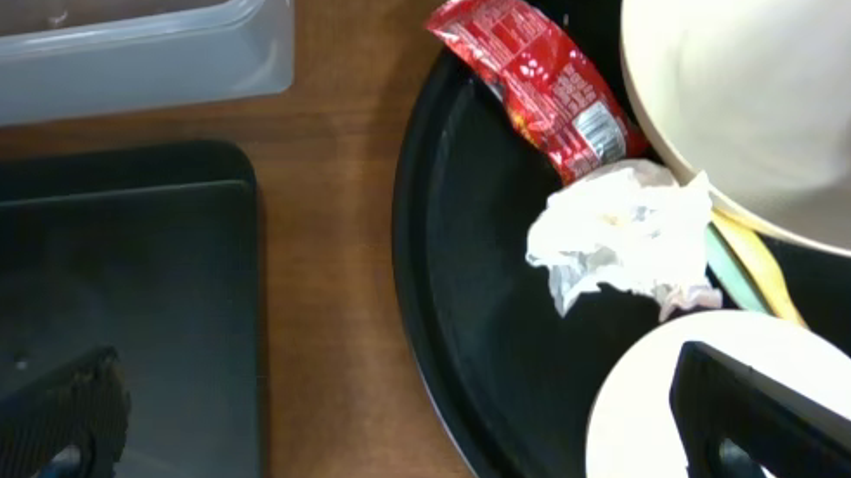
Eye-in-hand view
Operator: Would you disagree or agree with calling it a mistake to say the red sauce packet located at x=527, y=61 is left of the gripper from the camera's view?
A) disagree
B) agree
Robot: B
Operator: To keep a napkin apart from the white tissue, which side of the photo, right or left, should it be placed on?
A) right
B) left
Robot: B
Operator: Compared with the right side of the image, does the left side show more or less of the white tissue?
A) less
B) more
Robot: A
